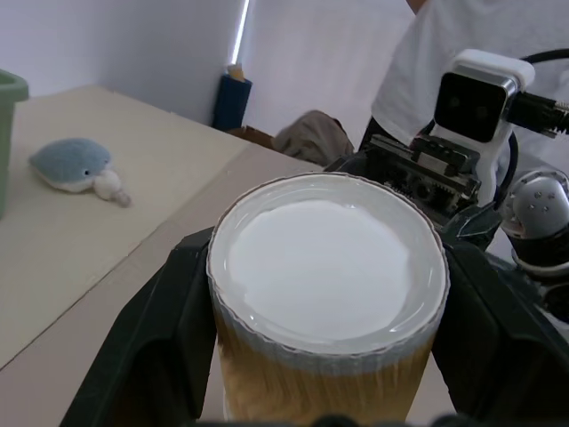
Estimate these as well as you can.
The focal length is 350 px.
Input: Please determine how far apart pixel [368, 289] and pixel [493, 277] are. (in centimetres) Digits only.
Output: 2.4
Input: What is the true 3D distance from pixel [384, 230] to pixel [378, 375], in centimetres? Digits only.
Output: 3.3
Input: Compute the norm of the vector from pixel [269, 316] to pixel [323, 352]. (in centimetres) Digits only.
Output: 1.2
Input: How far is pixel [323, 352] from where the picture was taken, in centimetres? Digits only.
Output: 6.1
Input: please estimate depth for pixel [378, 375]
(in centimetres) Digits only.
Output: 6.4
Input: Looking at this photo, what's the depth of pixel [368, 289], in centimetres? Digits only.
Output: 7.3
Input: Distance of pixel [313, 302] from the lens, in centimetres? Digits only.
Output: 7.0
